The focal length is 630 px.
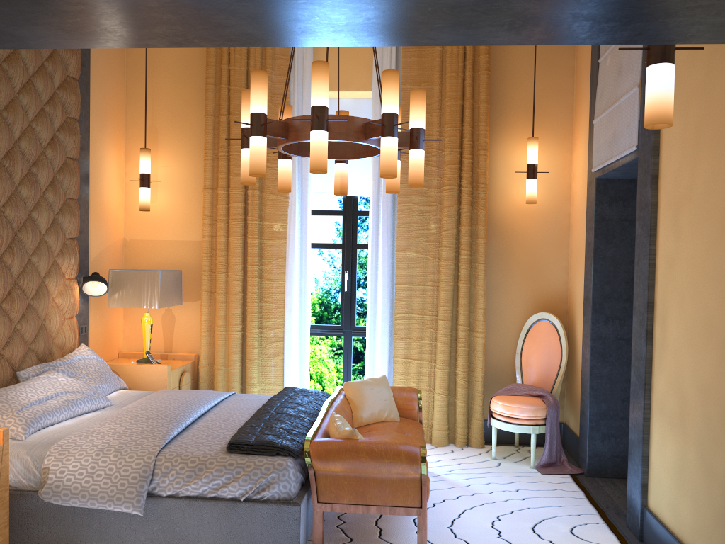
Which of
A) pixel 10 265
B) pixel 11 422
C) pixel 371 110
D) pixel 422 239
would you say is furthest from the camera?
pixel 371 110

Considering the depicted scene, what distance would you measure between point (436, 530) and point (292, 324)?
232 cm

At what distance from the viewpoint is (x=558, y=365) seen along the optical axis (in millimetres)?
5036

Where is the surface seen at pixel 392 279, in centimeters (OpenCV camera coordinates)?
(26, -5, 537)

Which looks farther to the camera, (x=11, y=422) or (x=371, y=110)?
(x=371, y=110)

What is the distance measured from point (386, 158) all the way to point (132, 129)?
334 cm

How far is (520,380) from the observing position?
521 cm

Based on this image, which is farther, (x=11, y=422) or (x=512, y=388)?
(x=512, y=388)

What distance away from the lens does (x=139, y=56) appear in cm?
556

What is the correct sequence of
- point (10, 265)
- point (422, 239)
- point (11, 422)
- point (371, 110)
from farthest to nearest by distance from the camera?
1. point (371, 110)
2. point (422, 239)
3. point (10, 265)
4. point (11, 422)

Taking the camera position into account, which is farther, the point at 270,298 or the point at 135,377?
the point at 270,298

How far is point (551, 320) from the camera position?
5.12 m

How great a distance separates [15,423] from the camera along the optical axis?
336 centimetres

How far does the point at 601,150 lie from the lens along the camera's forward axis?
14.2 feet

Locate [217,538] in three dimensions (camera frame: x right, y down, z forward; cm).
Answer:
(-71, 124, 307)

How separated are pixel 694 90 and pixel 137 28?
258 cm

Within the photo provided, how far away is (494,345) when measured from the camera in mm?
5381

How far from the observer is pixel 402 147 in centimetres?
351

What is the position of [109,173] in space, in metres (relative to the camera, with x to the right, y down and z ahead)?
(-2.15, -0.95, 5.33)

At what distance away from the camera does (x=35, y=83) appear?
414 cm

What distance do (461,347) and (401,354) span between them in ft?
1.68

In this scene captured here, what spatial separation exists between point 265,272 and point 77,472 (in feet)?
8.45

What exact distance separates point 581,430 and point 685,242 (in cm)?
208
